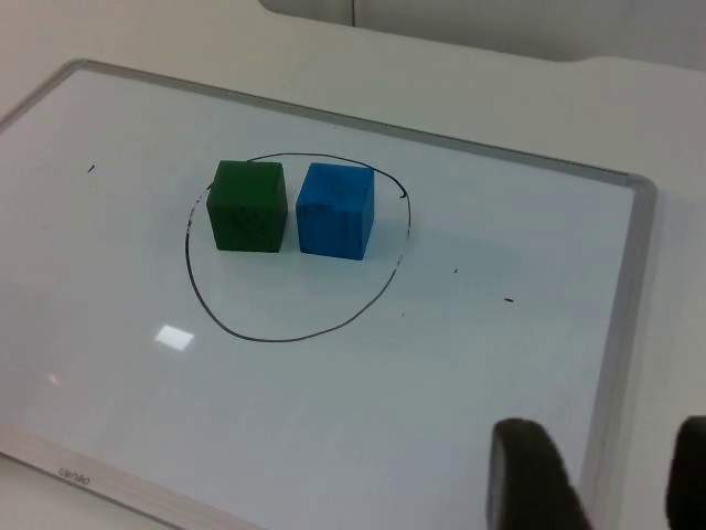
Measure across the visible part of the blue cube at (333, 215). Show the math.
True span: about 6.9 cm
Edges: (329, 256), (340, 164)
Span in the image = sqrt((340 - 329)^2 + (256 - 164)^2) = 93 px
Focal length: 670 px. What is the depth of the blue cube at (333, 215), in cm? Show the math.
Distance from the camera = focal length * true span / span in the image = 670 * 6.9 / 93 = 49.7 cm
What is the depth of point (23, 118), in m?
0.639
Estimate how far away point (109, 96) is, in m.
0.660
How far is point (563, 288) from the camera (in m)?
0.482
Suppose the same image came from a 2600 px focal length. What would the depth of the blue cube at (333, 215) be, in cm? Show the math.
Distance from the camera = focal length * true span / span in the image = 2600 * 6.9 / 93 = 192.9 cm
